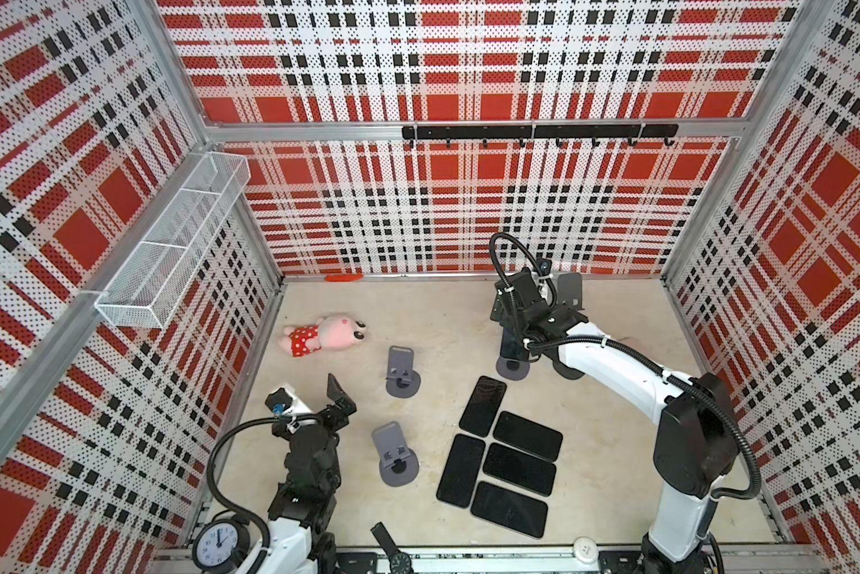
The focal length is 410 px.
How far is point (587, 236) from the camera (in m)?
1.192
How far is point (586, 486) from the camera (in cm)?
86.7
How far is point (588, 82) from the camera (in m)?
0.857
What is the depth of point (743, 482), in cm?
86.6
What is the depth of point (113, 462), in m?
0.686
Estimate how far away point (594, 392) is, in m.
0.998
